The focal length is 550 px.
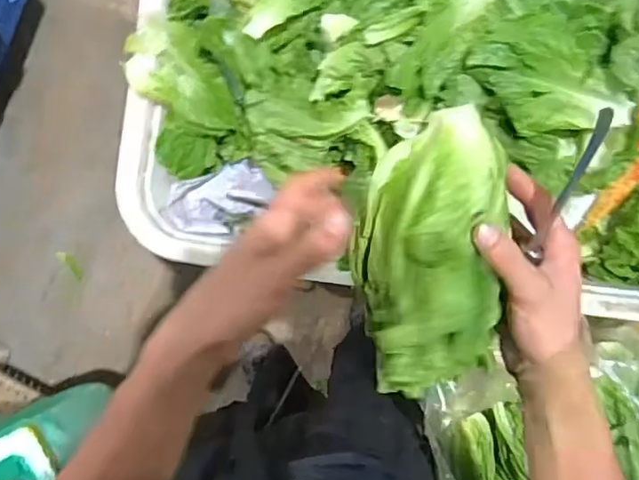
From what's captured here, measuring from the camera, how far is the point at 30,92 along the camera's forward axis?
1518mm

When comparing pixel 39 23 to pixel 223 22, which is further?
pixel 39 23

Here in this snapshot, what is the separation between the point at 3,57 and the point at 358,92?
3.629 feet

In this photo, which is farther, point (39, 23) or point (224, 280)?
point (39, 23)

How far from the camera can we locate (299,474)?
1.642 ft

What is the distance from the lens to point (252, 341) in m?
1.432

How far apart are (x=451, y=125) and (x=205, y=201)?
48.8 centimetres

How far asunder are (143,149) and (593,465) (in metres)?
0.566

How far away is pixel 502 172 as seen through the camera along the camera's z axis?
378 millimetres

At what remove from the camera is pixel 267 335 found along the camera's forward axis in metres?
1.440

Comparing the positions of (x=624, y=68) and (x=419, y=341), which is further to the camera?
(x=624, y=68)

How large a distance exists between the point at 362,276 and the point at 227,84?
0.401 meters

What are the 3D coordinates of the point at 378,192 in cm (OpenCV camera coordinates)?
(4.2, -3.4, 39.7)

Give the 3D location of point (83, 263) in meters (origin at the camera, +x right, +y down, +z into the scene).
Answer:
(-0.672, 0.067, 1.574)

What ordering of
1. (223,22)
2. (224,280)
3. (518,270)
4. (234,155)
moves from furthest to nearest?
(234,155) > (223,22) > (518,270) > (224,280)

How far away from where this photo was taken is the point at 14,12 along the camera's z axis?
1313 millimetres

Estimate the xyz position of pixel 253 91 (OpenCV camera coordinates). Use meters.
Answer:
(-0.080, -0.182, 0.677)

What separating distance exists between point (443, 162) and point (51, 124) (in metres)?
1.462

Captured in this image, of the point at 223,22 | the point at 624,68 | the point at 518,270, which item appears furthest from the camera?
the point at 223,22

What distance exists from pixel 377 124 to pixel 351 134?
0.104 ft

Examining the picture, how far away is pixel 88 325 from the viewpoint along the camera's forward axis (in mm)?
1583

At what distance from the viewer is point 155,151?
0.692m

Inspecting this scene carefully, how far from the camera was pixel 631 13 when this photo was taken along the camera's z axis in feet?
1.869
